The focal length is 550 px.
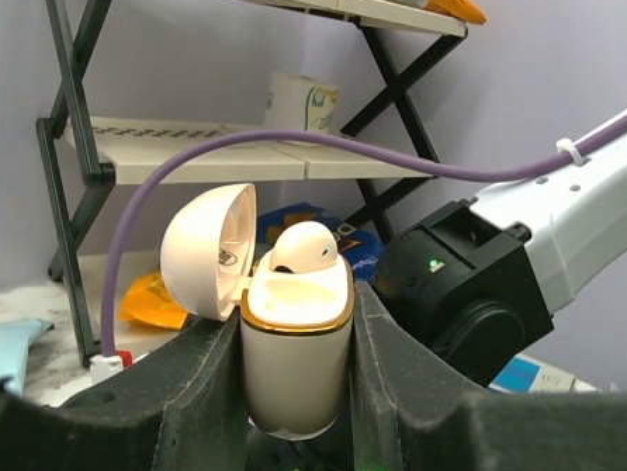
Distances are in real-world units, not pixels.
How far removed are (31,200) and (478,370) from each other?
671 mm

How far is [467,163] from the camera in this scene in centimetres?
85.7

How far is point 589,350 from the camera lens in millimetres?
788

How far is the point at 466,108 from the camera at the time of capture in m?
0.846

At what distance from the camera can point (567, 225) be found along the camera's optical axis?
0.260 meters

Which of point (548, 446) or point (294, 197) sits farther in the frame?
point (294, 197)

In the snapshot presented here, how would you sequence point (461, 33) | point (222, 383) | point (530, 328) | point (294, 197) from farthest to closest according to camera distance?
point (294, 197)
point (461, 33)
point (530, 328)
point (222, 383)

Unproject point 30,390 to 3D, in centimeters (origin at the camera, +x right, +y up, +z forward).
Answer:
(-28.7, -15.6, 56.2)

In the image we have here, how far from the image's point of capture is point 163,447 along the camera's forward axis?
6.7 centimetres

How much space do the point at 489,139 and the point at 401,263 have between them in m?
0.609

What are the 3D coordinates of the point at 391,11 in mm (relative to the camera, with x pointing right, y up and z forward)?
(96, 274, 666)

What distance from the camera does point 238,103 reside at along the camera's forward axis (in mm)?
922

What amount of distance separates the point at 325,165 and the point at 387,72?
27.6 cm

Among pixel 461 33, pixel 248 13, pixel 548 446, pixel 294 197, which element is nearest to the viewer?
pixel 548 446

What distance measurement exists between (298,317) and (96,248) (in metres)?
0.785

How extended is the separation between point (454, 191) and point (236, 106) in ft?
1.266

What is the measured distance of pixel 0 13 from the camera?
24.88 inches

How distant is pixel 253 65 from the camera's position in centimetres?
91.8

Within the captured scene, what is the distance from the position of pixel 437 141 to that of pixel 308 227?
79.2cm

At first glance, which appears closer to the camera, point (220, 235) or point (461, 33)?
point (220, 235)

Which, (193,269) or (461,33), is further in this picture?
(461,33)

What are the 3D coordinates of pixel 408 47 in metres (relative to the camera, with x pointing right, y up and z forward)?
(0.152, 0.302, 0.873)

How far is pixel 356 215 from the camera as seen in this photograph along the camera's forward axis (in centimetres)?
96.7
